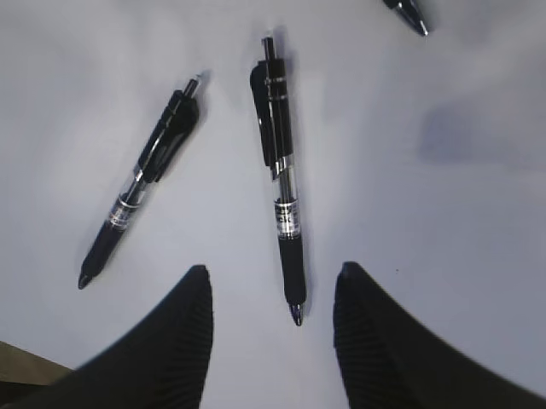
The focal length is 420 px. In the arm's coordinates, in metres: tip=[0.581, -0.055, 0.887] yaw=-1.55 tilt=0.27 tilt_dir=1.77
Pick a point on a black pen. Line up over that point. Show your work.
Black pen: at (412, 16)
Going straight down, the gripper lands at: (316, 159)
Offset right in the image ≈ 0.034 m
Offset up in the image ≈ 0.063 m
Image right, in the arm's axes = (cos(yaw), sin(yaw)) = (cos(-1.55), sin(-1.55)) = (0.021, -1.000)
Image up, in the arm's axes = (-sin(yaw), cos(yaw)) = (1.000, 0.021)
Move = offset right * image right + offset up * image up = 0.034 * (0.021, -1.000) + 0.063 * (1.000, 0.021) = (0.064, -0.033) m
Target = tip + move = (0.581, -0.055) + (0.064, -0.033) = (0.645, -0.088) m
Distance to move = sqrt(0.064^2 + (-0.033)^2) = 0.072 m
Lined up to begin with (within 0.02 m)? 0.072 >= 0.02, so no
